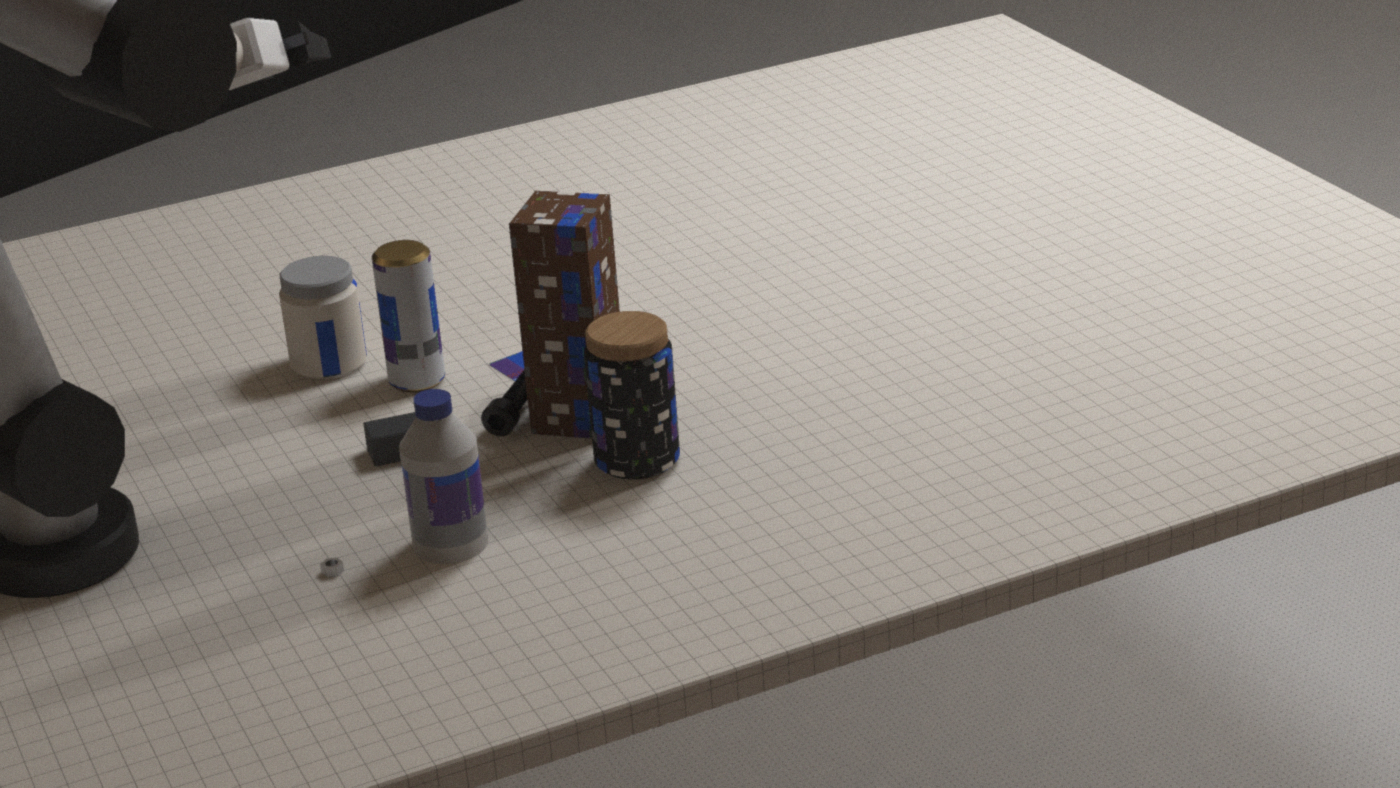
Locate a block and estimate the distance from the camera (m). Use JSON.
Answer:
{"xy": [386, 437], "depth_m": 2.141}

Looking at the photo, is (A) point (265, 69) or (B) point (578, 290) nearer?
(A) point (265, 69)

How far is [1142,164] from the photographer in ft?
8.643

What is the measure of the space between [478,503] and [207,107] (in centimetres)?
38.8

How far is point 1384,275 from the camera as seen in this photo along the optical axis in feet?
7.749

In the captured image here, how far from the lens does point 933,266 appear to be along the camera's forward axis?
244.2 centimetres

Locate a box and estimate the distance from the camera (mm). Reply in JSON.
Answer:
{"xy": [561, 300], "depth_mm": 2113}

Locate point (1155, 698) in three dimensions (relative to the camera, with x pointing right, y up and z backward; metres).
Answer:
(0.593, -0.396, -3.210)

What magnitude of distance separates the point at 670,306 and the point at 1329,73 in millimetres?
3085

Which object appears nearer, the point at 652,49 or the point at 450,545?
the point at 450,545

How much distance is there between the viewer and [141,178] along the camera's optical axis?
501.0cm

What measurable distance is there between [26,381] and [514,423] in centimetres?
44.1

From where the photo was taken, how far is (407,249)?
222.9cm

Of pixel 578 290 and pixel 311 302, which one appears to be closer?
pixel 578 290

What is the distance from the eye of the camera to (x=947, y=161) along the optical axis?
2.675 metres

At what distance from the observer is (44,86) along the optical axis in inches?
195.41

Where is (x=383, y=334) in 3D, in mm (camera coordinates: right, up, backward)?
(-289, 54, -2254)

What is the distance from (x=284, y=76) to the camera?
17.711 feet

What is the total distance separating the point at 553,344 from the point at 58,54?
1.713ft
